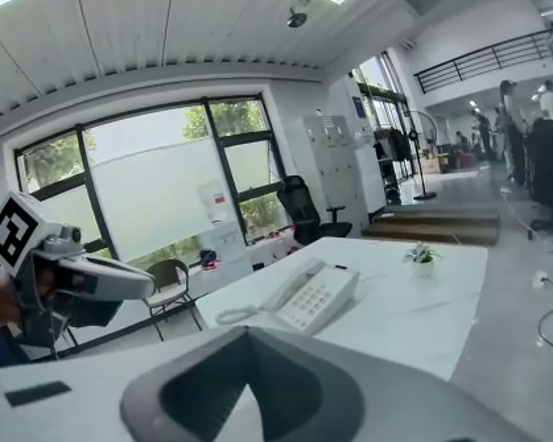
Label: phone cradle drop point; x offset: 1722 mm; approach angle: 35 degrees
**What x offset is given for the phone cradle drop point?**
1722 mm

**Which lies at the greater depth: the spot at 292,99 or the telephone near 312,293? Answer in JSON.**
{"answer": "spot at 292,99"}

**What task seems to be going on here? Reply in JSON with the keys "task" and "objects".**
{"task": "handling a desk telephone with a gripper, perhaps its handset", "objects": ["telephone", "handset", "white table"]}

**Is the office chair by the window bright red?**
No, the office chair is black.

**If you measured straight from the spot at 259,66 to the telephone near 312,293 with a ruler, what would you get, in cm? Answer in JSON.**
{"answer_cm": 321}

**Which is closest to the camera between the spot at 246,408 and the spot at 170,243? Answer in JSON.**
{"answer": "spot at 246,408"}

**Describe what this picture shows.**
A gripper camera looks over a white table holding a corded telephone and a small potted plant, in a bright room with large windows, chairs and people in the background.

